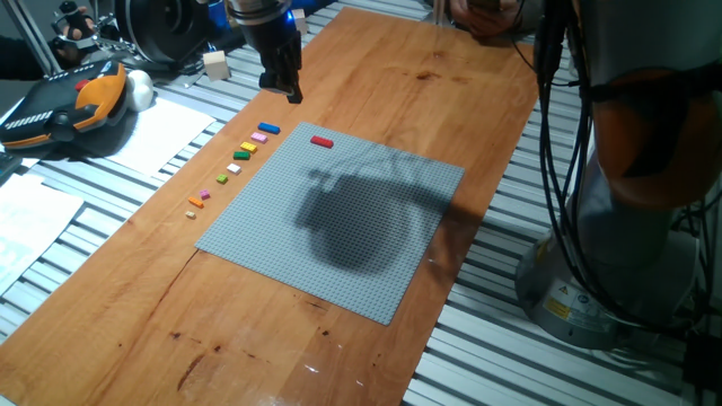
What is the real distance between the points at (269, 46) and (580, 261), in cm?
51.3
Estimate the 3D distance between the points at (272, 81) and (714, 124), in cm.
53.3
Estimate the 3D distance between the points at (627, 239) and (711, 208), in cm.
15.1
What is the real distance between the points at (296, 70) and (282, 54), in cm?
5.9
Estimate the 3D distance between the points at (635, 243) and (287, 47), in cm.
54.9
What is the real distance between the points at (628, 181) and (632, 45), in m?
0.129
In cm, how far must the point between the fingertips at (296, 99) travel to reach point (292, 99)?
2.6
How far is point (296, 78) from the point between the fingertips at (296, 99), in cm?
3.8
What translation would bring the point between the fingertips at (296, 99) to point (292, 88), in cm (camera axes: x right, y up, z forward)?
0.0, 0.9, -4.4
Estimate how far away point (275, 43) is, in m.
0.719
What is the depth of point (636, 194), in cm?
51.4
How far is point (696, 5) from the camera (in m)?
0.438
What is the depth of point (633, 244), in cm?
65.4
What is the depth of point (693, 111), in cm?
46.4
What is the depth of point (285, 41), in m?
0.725
